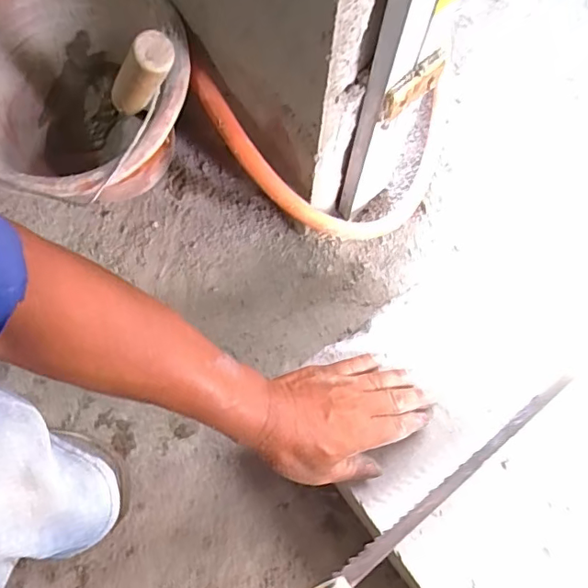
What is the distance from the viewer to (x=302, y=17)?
37.1 centimetres

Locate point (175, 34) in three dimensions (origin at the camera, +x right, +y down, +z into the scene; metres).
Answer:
(-0.113, -0.248, 0.509)

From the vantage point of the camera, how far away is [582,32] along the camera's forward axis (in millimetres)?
773

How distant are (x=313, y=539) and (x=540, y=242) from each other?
0.446 m

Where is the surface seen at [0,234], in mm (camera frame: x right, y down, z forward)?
(-147, -30, 267)

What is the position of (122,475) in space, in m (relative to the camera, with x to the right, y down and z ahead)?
(-0.172, 0.182, 0.535)

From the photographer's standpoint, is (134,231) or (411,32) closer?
(411,32)

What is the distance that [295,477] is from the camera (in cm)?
42.2

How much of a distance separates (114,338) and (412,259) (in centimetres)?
42.1

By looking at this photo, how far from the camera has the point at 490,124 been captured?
2.345 ft

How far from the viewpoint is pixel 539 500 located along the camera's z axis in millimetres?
469

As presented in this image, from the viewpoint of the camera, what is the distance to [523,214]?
67.9 centimetres

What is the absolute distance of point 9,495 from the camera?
0.222 m

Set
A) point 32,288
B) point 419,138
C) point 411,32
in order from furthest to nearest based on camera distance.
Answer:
point 419,138 → point 411,32 → point 32,288

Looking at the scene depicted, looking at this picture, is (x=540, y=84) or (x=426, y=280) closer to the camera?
(x=426, y=280)

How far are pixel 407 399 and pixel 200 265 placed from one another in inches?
11.78

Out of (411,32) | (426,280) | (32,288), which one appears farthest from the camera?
(426,280)

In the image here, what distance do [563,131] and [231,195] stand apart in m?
0.454

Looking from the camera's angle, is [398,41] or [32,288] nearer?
[32,288]

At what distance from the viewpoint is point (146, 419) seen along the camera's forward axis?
58.1cm

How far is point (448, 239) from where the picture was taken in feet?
2.161

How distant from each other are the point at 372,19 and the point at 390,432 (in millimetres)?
323

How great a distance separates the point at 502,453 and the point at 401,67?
1.137 ft
